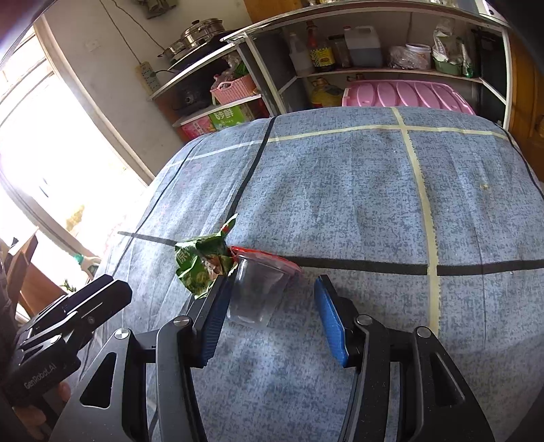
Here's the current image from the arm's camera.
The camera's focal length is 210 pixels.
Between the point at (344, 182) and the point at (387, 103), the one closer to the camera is the point at (344, 182).
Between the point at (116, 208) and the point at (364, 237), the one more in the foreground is the point at (364, 237).
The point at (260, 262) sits 5 in from the camera.
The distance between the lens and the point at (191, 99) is 38 in.
